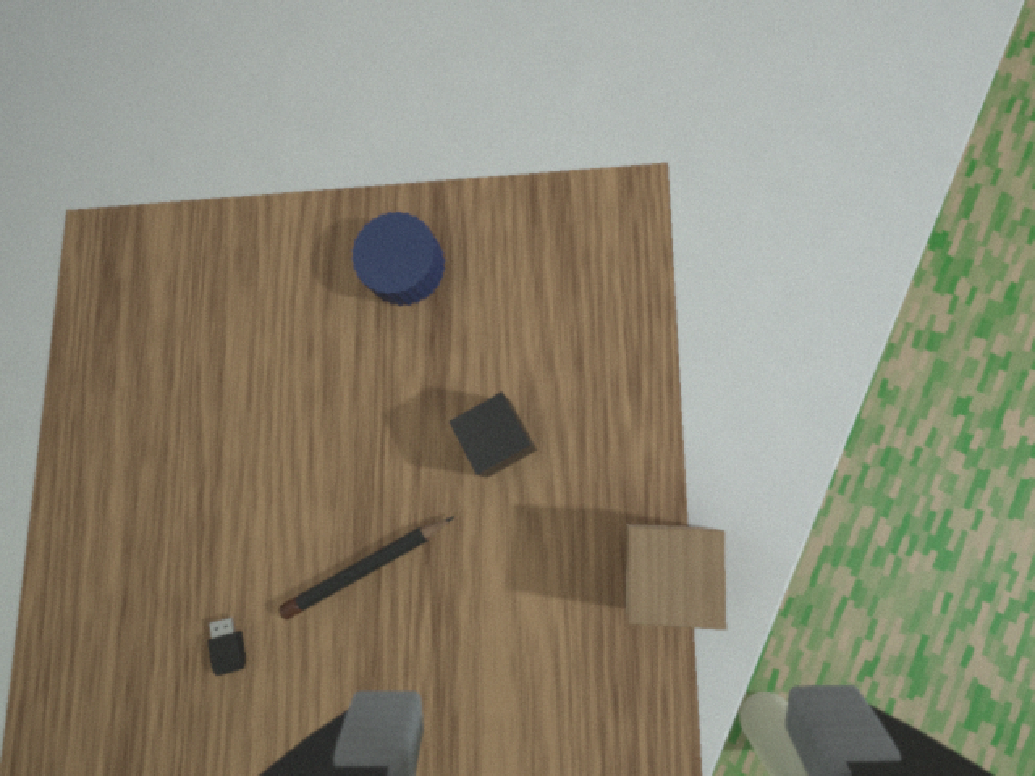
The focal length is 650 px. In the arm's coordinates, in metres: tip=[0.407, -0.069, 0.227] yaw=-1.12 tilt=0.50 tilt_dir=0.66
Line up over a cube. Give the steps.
Cube: pixel (676, 576)
Going straight down, the gripper lands at: (607, 559)
Gap right in the image ≈ 0.034 m
Gap up in the image ≈ -0.005 m
Image right, in the arm's axes = (cos(yaw), sin(yaw)) = (cos(-1.12), sin(-1.12)) = (0.436, -0.900)
Image up, in the arm's axes = (-sin(yaw), cos(yaw)) = (0.900, 0.436)
Move = gap right × image right + gap up × image up = 0.034 × (0.436, -0.900) + (-0.005) × (0.900, 0.436) = (0.010, -0.033) m
Target = tip + move = (0.407, -0.069) + (0.010, -0.033) = (0.417, -0.102) m
Distance to move = √(0.010² + (-0.033)²) = 0.034 m
Lined up before the move (within 0.02 m)? 0.034 ≥ 0.02, so no
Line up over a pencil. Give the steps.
Pencil: pixel (361, 569)
Going straight down, the gripper lands at: (607, 559)
Gap right in the image ≈ -0.144 m
Gap up in the image ≈ -0.004 m
Image right, in the arm's axes = (cos(yaw), sin(yaw)) = (cos(-1.12), sin(-1.12)) = (0.436, -0.900)
Image up, in the arm's axes = (-sin(yaw), cos(yaw)) = (0.900, 0.436)
Move = gap right × image right + gap up × image up = -0.144 × (0.436, -0.900) + (-0.004) × (0.900, 0.436) = (-0.066, 0.128) m
Target = tip + move = (0.407, -0.069) + (-0.066, 0.128) = (0.341, 0.059) m
Distance to move = √((-0.066)² + 0.128²) = 0.144 m
Lined up before the move (within 0.02 m)? 0.144 ≥ 0.02, so no
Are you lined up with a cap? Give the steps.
Cap: pixel (398, 259)
Going straight down, the gripper lands at: (607, 559)
Gap right in the image ≈ -0.117 m
Gap up in the image ≈ 0.180 m
Image right, in the arm's axes = (cos(yaw), sin(yaw)) = (cos(-1.12), sin(-1.12)) = (0.436, -0.900)
Image up, in the arm's axes = (-sin(yaw), cos(yaw)) = (0.900, 0.436)
Move = gap right × image right + gap up × image up = -0.117 × (0.436, -0.900) + 0.180 × (0.900, 0.436) = (0.111, 0.184) m
Target = tip + move = (0.407, -0.069) + (0.111, 0.184) = (0.518, 0.115) m
Distance to move = √(0.111² + 0.184²) = 0.215 m
Lined up (within 0.02 m)? 0.215 ≥ 0.02, so no
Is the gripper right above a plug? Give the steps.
Plug: pixel (225, 647)
Going straight down, the gripper lands at: (607, 559)
Gap right in the image ≈ -0.227 m
Gap up in the image ≈ -0.048 m
Image right, in the arm's axes = (cos(yaw), sin(yaw)) = (cos(-1.12), sin(-1.12)) = (0.436, -0.900)
Image up, in the arm's axes = (-sin(yaw), cos(yaw)) = (0.900, 0.436)
Move = gap right × image right + gap up × image up = -0.227 × (0.436, -0.900) + (-0.048) × (0.900, 0.436) = (-0.142, 0.183) m
Target = tip + move = (0.407, -0.069) + (-0.142, 0.183) = (0.265, 0.114) m
Distance to move = √((-0.142)² + 0.183²) = 0.232 m
Lined up (within 0.02 m)? 0.232 ≥ 0.02, so no
